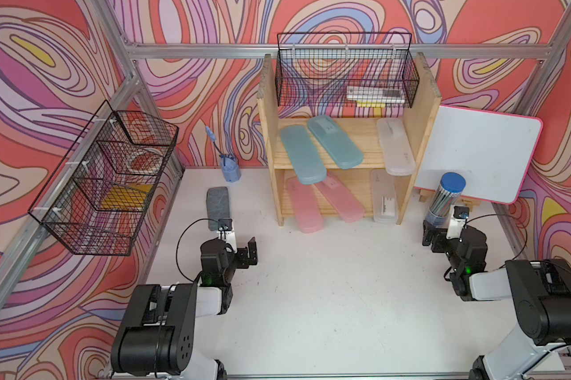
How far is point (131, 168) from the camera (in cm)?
83.4
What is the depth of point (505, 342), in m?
0.598
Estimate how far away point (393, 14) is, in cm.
87.4
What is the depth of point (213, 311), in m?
0.658
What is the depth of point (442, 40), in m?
0.921
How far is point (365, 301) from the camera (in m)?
0.902
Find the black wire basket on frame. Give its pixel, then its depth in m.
(95, 203), 0.751 m
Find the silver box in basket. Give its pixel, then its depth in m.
(363, 93), 0.824 m
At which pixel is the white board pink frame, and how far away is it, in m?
(492, 151), 1.039 m
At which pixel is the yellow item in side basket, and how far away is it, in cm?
(132, 196), 72.6 cm
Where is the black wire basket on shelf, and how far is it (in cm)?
(346, 69), 98.2 cm
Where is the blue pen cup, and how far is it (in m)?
(232, 172), 1.144 m
